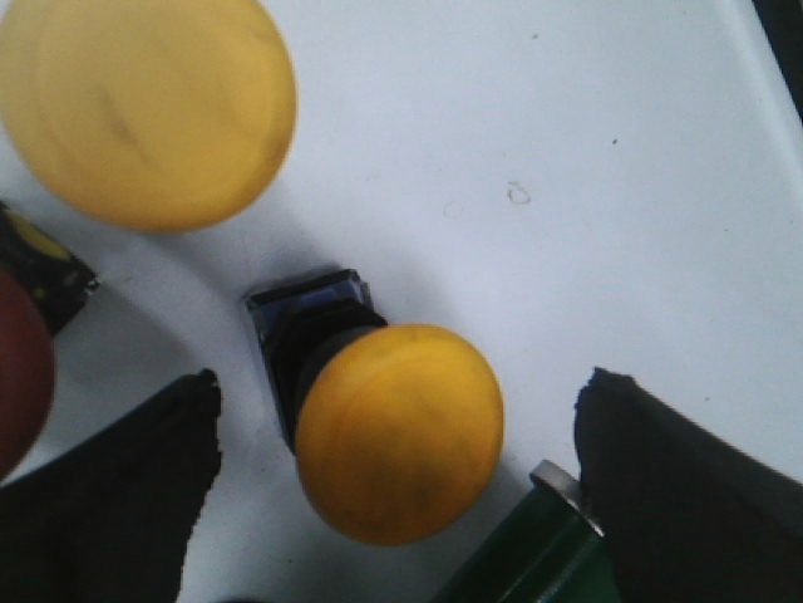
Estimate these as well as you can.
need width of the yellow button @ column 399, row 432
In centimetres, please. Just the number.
3.7
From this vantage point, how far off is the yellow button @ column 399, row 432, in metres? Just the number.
0.103
